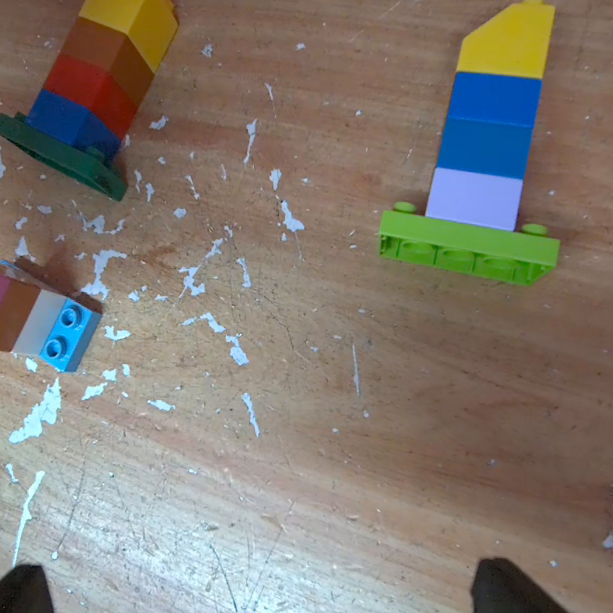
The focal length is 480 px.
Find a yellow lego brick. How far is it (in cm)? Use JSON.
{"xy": [503, 47], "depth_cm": 18.9}
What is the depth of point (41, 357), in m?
0.24
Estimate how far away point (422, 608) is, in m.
0.19
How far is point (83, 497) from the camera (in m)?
0.23
